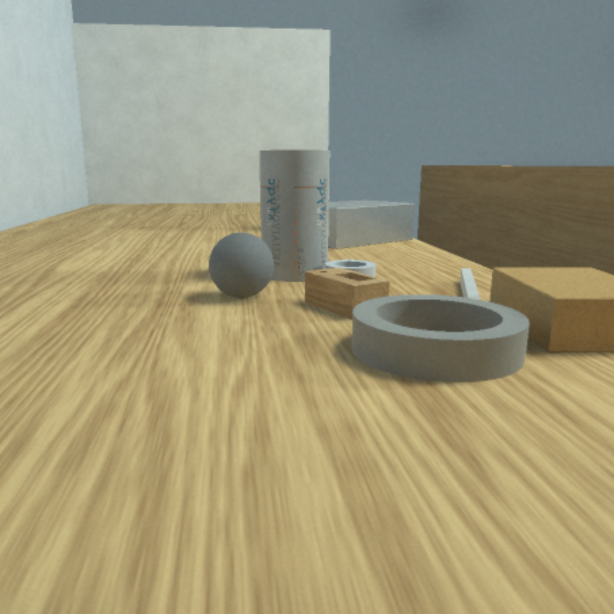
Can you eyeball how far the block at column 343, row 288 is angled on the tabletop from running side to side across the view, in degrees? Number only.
57

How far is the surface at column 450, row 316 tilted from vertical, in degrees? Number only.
0

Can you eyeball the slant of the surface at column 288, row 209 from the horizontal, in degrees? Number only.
90

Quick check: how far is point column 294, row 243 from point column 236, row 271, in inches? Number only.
4.1

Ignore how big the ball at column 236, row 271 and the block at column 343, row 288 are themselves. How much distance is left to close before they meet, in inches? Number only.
1.2

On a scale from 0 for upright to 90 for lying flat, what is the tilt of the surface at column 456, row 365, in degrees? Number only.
0

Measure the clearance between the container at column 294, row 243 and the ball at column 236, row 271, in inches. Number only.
1.8

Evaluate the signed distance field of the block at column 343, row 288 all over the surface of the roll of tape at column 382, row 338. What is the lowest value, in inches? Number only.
1.2

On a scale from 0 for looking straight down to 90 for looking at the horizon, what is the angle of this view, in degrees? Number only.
75

